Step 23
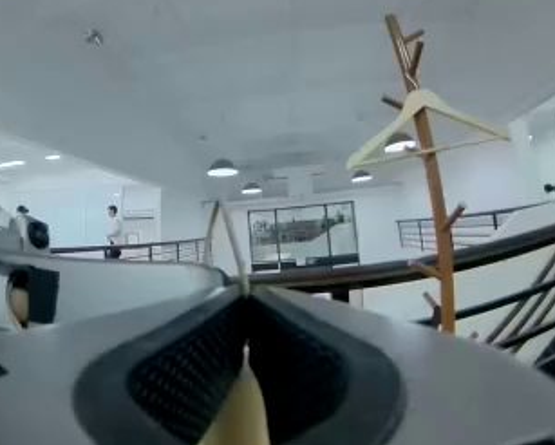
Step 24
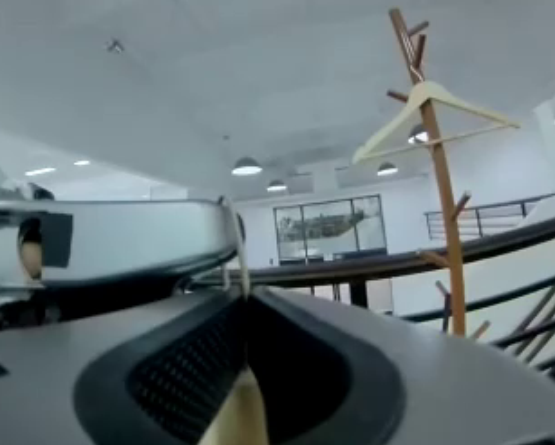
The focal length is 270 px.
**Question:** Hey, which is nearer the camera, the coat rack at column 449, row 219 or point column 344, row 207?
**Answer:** Should be the coat rack at column 449, row 219.

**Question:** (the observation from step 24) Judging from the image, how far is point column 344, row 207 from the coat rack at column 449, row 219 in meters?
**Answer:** Best guess: 6.10 m.

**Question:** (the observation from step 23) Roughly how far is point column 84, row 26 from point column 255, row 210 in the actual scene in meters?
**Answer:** Approximately 5.08 m.

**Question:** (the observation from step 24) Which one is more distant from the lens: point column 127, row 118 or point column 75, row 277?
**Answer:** Point column 127, row 118 is the farther one.

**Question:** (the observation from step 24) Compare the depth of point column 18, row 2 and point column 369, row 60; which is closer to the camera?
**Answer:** Point column 18, row 2 is in front.

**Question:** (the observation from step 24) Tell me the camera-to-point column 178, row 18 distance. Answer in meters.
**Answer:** I'd estimate 2.32 m.

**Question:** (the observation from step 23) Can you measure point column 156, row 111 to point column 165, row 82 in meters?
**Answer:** My estimate is 0.65 m.

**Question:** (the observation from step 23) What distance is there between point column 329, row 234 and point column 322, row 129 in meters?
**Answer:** I get 2.54 m.

